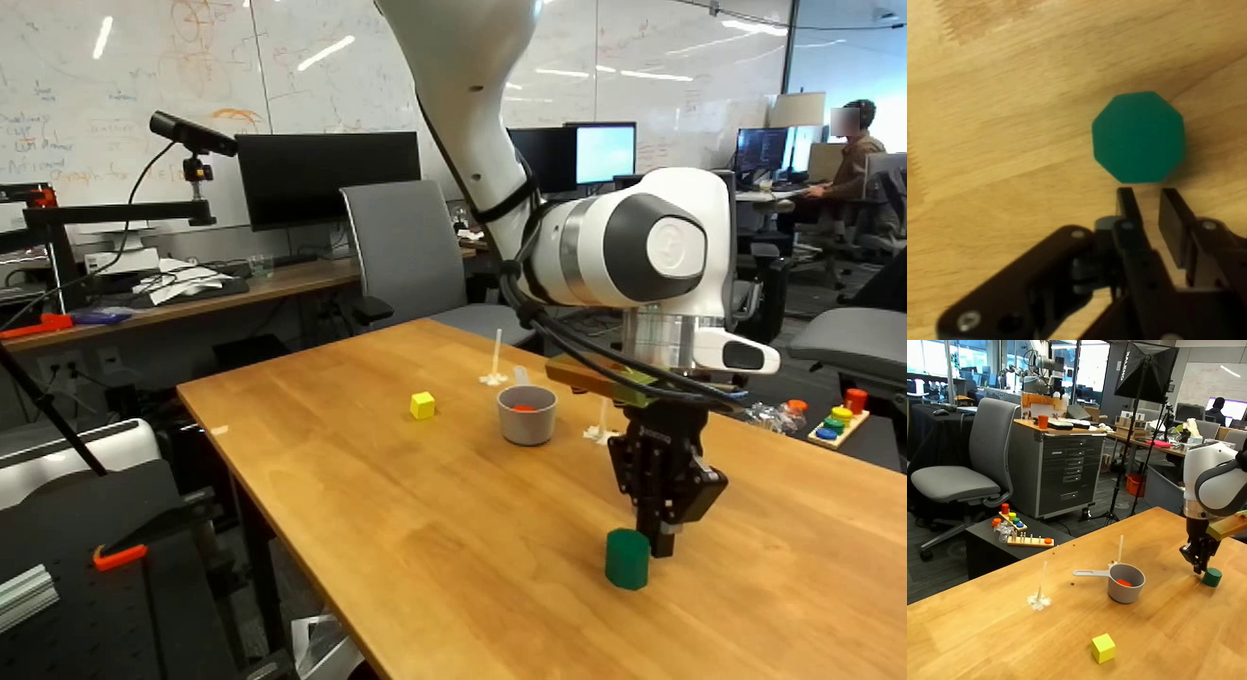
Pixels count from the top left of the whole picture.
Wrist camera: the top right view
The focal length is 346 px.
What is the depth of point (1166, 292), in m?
0.085
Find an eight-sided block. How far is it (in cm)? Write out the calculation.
Position in the image: (1139, 138)
Opposite edges: (1092, 141), (1184, 135)
Size in pixels = sqrt((1184 - 1092)**2 + (141 - 135)**2) = 92 px
Real size ~ 3.8 cm
Depth = focal length * real size / size in pixels = 346 * 3.8 / 92 = 14.3 cm
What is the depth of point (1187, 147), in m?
0.175
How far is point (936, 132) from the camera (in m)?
0.203
